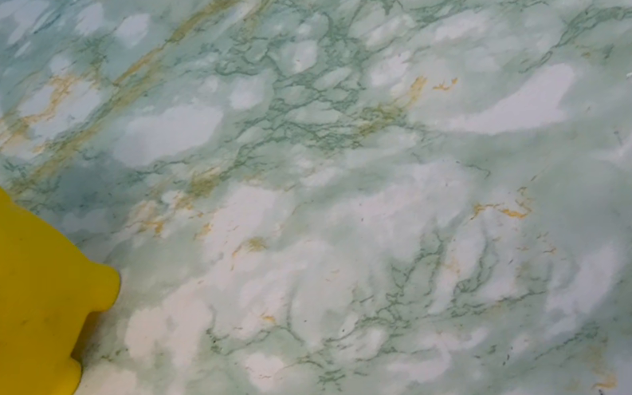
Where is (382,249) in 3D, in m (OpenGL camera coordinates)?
(0.034, -0.023, -0.257)

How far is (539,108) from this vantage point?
0.241 metres

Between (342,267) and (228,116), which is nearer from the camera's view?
(342,267)

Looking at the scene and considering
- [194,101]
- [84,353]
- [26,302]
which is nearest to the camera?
[26,302]

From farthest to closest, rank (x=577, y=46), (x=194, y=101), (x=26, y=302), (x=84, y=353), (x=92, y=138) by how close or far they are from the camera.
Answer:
(x=92, y=138), (x=194, y=101), (x=84, y=353), (x=26, y=302), (x=577, y=46)

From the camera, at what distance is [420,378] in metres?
0.221

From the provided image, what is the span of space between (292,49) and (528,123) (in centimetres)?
16.0

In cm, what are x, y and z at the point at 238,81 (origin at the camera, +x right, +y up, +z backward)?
(-4.1, 6.4, -35.9)

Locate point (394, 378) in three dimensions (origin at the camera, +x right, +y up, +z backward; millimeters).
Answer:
(35, -74, -227)

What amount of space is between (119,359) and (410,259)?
17.1 centimetres

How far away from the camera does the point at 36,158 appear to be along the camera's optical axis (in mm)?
436

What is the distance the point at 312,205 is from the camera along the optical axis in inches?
11.43

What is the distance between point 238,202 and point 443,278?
0.133 metres

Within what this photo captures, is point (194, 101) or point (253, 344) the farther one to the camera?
point (194, 101)

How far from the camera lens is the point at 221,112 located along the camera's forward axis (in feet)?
1.169

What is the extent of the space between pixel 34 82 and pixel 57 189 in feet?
0.359

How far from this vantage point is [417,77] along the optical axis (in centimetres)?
28.7

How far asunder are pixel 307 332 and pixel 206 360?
0.191 ft

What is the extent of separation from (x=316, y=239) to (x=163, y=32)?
0.696ft

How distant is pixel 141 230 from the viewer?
351 mm

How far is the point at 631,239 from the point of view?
0.193 m

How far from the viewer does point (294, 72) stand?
0.337 meters

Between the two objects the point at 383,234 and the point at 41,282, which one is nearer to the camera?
the point at 383,234
